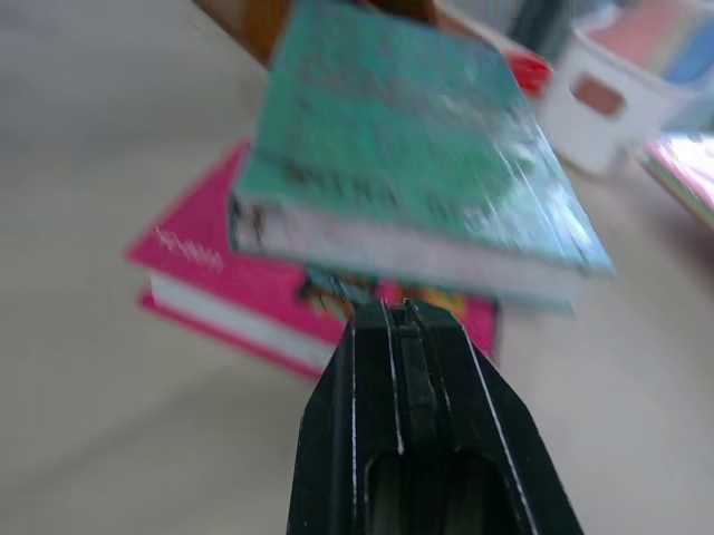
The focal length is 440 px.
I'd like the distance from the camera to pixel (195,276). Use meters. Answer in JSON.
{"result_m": 0.166}
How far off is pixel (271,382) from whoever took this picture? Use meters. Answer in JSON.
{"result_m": 0.173}
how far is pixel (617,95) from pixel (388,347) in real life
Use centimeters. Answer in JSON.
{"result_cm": 36.1}
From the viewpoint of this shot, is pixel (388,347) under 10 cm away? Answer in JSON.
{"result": true}
